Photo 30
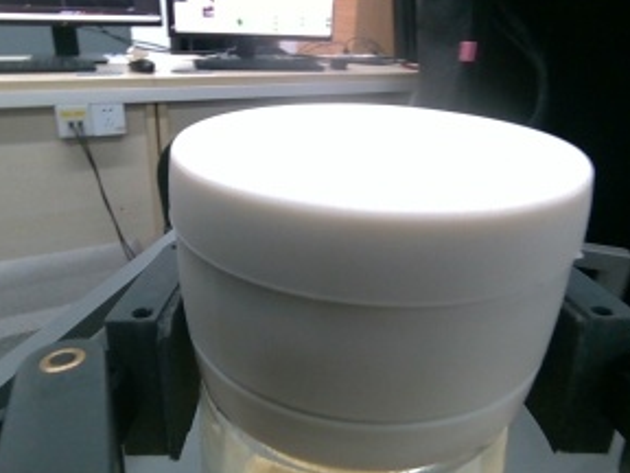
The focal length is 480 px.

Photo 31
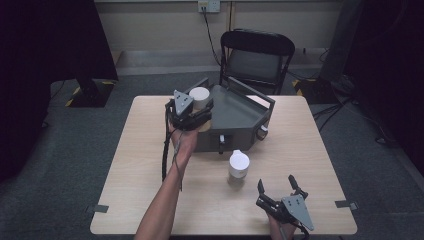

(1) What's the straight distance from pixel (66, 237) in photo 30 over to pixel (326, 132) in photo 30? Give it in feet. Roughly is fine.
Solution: 5
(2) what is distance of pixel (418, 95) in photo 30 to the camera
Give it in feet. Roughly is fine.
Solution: 5
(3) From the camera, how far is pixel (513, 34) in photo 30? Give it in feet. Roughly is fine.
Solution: 5
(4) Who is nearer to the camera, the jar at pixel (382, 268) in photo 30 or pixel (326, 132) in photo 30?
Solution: jar at pixel (382, 268) in photo 30
